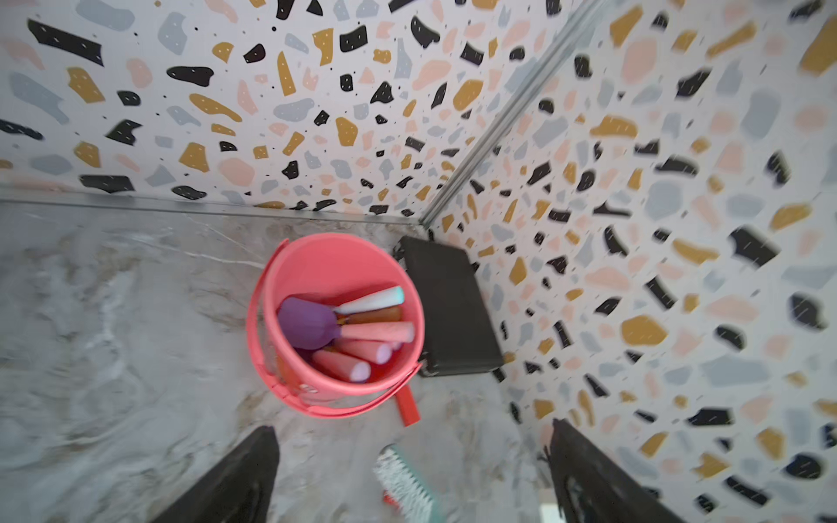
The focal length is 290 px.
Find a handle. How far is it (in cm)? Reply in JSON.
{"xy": [324, 412], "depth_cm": 37.0}
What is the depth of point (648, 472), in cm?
52.4
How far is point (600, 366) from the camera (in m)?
0.57
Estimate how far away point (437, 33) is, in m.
0.47
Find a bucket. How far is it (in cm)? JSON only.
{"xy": [329, 267], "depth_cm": 44.9}
